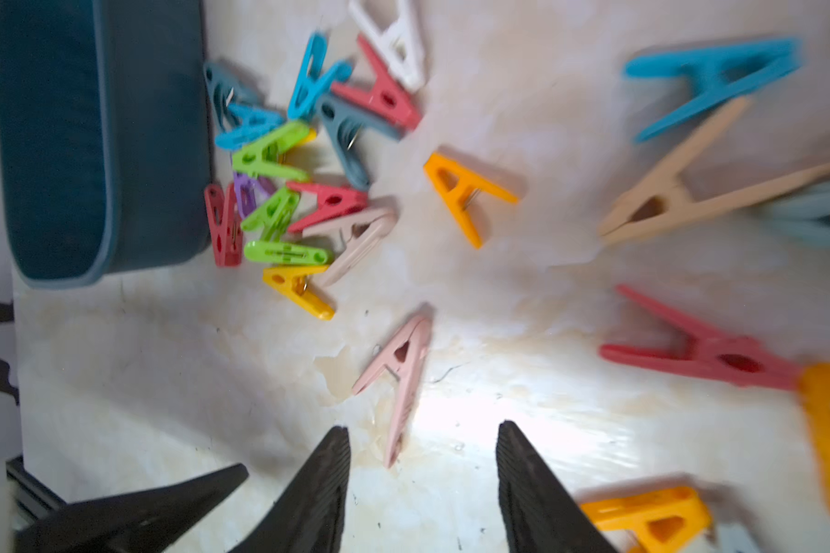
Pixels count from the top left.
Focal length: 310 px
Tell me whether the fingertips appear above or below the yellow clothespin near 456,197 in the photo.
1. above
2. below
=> 2.
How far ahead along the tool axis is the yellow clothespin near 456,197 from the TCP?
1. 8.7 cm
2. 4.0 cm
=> 1.
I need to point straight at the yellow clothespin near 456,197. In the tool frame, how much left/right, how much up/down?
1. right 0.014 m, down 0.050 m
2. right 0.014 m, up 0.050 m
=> 2.
